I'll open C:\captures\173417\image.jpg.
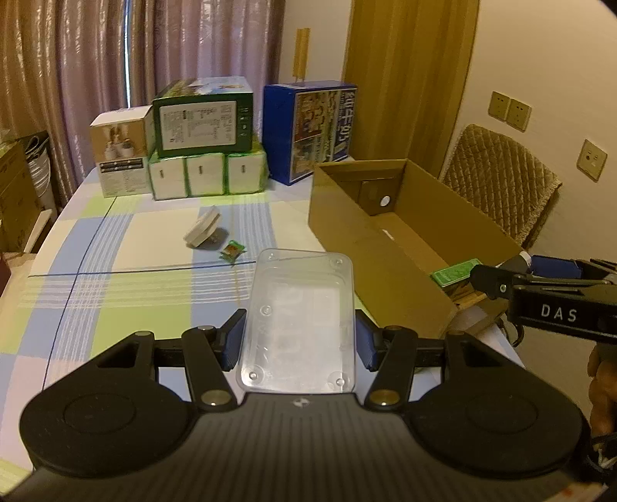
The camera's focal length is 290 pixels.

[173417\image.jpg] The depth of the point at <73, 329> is 30.7 cm.
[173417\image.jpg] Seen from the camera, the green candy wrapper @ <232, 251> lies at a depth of 45.9 cm.
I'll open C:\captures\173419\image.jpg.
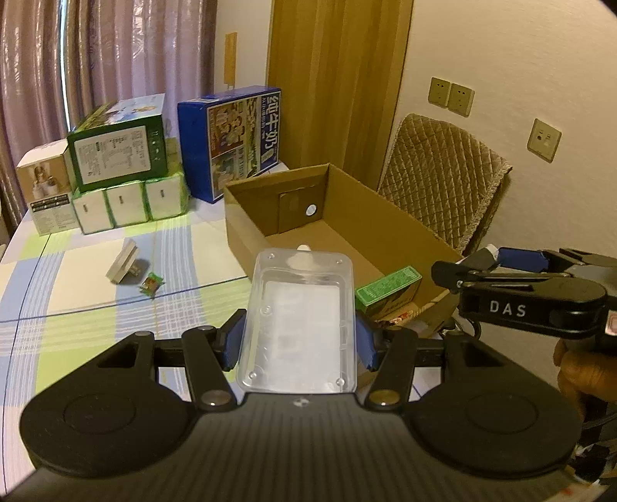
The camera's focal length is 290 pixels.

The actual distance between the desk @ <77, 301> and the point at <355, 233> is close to 51.7 cm.
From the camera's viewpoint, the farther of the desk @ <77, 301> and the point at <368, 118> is the point at <368, 118>.
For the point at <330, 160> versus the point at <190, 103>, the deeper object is the point at <330, 160>.
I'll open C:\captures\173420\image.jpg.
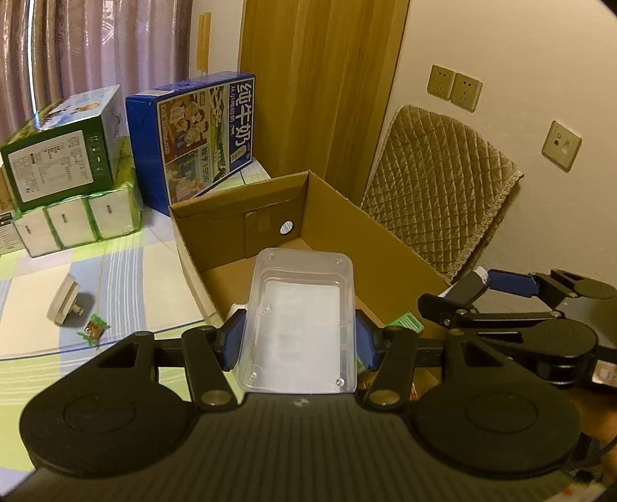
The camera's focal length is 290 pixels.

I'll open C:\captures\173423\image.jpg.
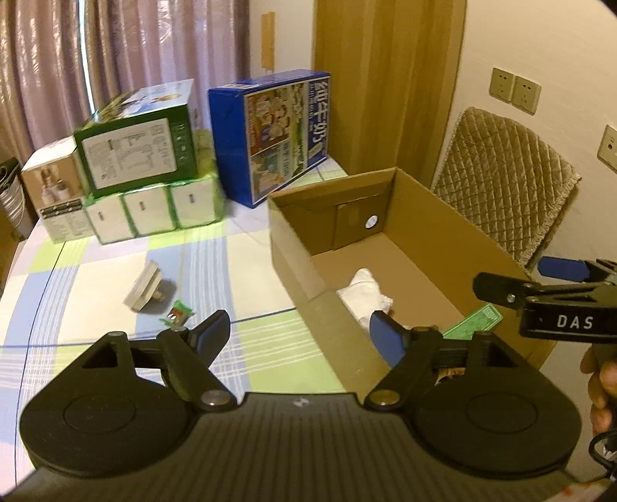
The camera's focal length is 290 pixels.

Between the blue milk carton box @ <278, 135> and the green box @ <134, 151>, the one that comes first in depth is the green box.
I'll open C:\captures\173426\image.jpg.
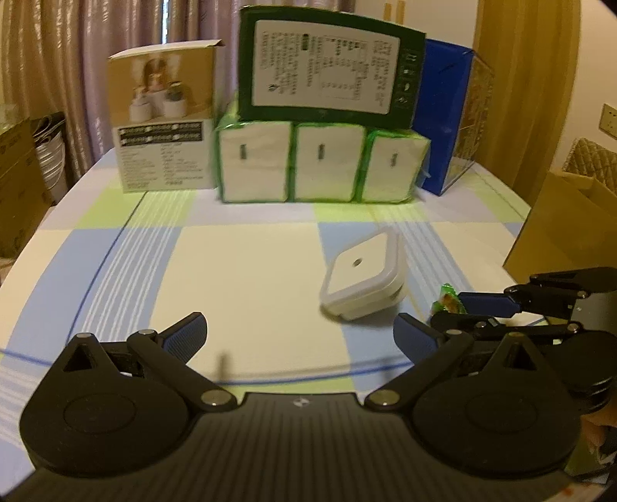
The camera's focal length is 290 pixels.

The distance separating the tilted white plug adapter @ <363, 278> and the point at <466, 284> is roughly 14.4 cm.
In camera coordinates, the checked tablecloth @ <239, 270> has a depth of 24.7 cm.
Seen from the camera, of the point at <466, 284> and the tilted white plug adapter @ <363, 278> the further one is the point at <466, 284>.
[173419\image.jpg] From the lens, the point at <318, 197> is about 56.8 cm away.
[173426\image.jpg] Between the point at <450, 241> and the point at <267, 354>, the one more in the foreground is the point at <267, 354>.
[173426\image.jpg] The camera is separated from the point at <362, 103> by 28.2 cm.
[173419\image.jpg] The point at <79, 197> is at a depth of 44.9 cm.
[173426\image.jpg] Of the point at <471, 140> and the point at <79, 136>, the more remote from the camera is the point at <79, 136>.
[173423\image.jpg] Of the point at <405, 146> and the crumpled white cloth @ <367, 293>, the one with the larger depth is the point at <405, 146>.
